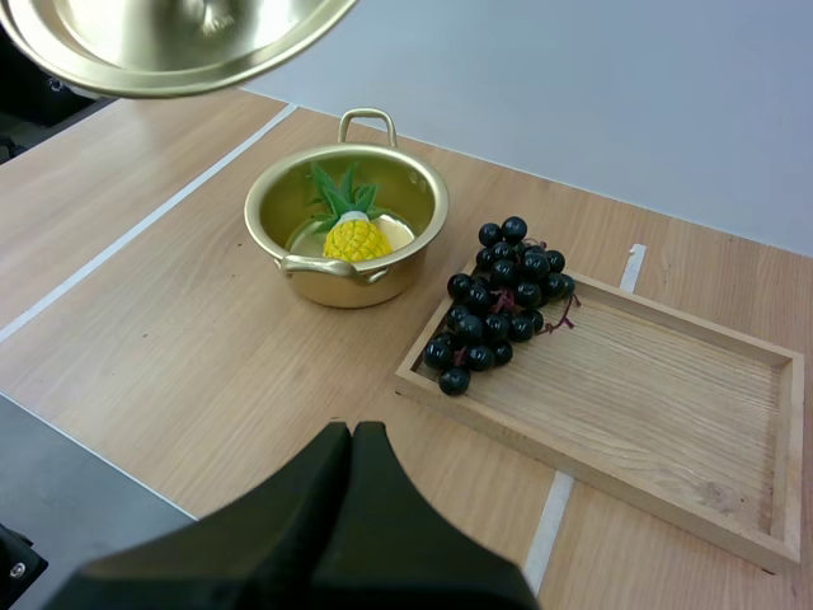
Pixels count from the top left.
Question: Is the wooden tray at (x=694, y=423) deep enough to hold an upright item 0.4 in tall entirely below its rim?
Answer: Yes

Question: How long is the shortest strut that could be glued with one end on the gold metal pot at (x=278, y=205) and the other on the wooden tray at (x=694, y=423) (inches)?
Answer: Approx. 1.5 in

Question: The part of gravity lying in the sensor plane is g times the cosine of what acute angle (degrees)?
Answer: Approx. 50°

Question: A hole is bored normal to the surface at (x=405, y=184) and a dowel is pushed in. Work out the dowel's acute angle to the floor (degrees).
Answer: Approx. 9°

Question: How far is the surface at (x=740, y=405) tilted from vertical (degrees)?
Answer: Approx. 89°

